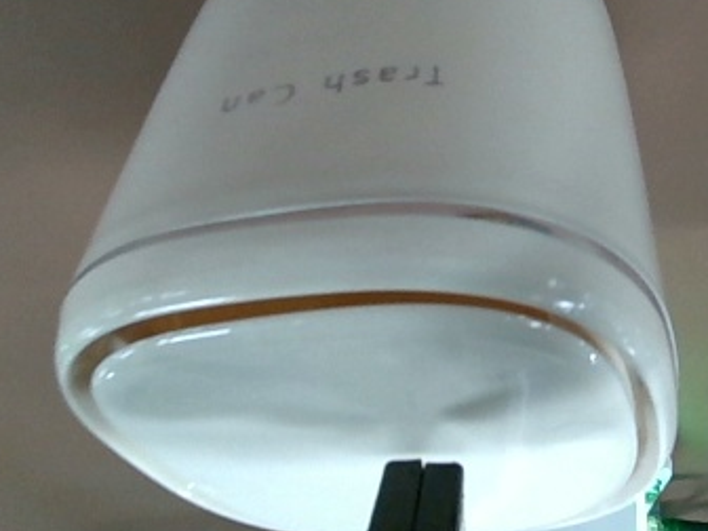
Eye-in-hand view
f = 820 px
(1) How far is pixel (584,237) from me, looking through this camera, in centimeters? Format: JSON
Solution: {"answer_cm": 14.8}
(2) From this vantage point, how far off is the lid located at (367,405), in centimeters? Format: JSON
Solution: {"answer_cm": 17.2}
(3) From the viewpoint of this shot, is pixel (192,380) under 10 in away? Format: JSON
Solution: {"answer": true}
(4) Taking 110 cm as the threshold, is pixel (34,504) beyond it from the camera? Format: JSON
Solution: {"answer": false}
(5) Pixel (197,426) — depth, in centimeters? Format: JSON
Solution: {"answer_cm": 18.7}
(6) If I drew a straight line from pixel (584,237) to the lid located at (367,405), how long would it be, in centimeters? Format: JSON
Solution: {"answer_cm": 5.7}
